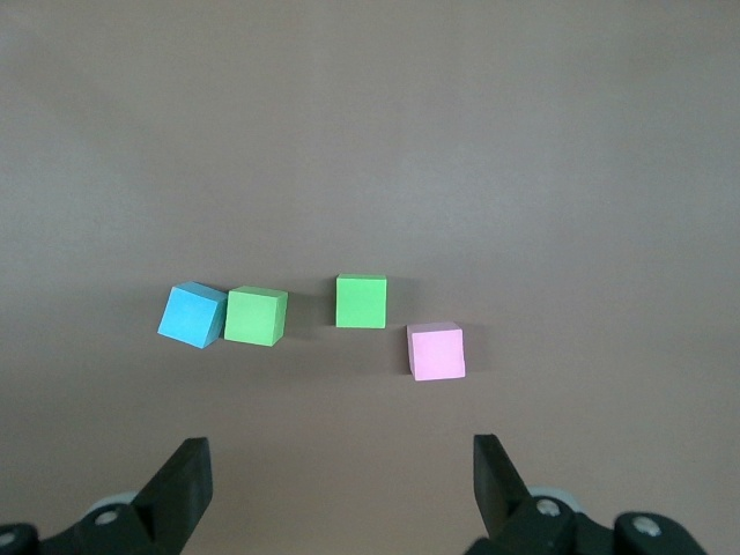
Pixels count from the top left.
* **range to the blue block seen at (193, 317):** 21.2 inches
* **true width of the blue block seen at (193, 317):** 2.8 inches
